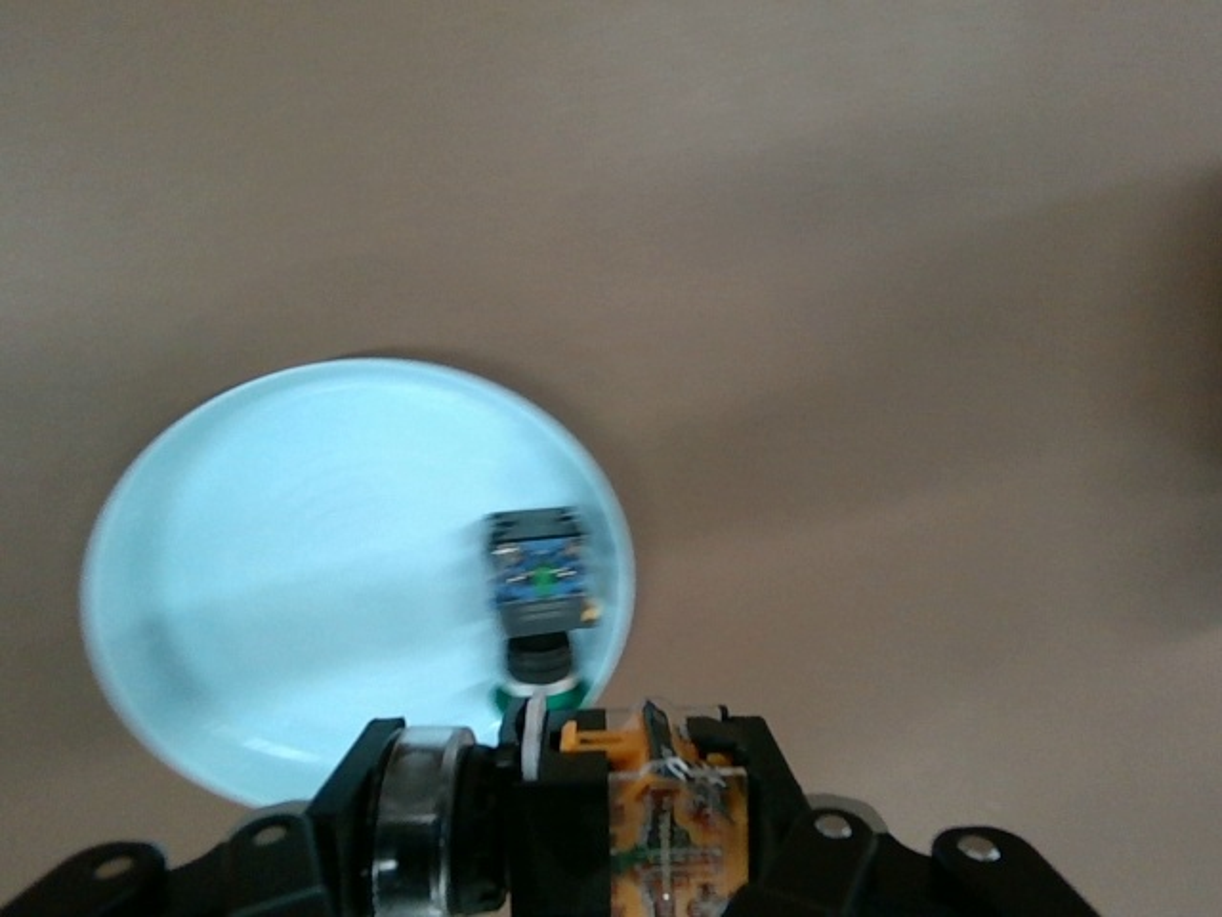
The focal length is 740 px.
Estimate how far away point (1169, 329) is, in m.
0.337
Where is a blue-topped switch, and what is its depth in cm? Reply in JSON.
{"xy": [541, 574], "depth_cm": 26.7}
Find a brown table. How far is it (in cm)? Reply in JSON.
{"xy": [917, 285], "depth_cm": 29.8}
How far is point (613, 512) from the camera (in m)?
0.279
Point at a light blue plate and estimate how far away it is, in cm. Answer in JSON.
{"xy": [289, 574], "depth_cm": 26.9}
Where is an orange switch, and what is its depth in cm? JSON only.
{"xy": [661, 803], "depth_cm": 12.3}
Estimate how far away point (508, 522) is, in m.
0.275
